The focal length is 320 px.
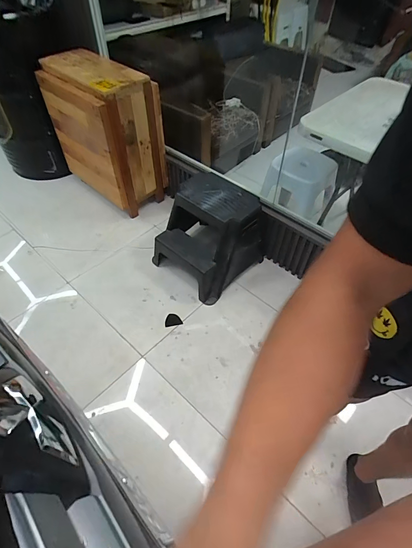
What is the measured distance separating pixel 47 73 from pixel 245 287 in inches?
59.04

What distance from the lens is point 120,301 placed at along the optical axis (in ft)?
5.165

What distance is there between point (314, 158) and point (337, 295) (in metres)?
1.527

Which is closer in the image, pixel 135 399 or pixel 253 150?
pixel 135 399

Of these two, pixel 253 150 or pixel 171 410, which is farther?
pixel 253 150

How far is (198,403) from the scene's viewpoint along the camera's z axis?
127.9 cm

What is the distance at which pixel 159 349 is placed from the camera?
141.8 cm

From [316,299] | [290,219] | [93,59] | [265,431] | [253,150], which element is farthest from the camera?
[253,150]

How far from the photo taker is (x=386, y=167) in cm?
27.9

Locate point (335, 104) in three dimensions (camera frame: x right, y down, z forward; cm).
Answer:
(54.2, -71.1, 132.1)

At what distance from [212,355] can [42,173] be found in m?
1.818

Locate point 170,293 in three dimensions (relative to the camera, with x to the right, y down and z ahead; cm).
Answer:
(-18.0, 9.9, 159.1)

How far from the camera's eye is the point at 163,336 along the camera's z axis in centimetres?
147.7

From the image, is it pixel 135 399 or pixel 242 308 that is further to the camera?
pixel 242 308

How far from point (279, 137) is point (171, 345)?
1.978 metres

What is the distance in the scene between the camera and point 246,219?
56.96 inches

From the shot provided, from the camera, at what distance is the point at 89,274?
1.702m

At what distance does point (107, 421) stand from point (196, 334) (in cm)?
51.2

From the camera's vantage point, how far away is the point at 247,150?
93.03 inches

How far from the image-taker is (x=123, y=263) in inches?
68.96

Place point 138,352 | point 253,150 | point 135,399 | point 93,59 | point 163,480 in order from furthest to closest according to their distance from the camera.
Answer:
point 253,150 > point 93,59 > point 138,352 > point 135,399 > point 163,480

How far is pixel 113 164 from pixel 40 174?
3.111ft

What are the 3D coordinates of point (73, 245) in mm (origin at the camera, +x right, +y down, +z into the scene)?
(-757, -161, 1803)
